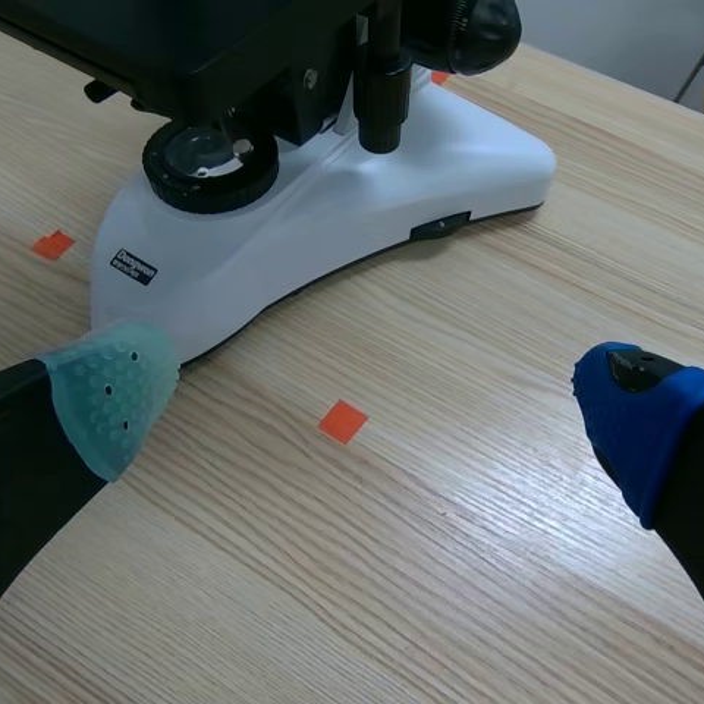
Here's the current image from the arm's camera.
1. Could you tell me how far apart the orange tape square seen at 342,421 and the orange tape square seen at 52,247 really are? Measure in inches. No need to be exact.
8 inches
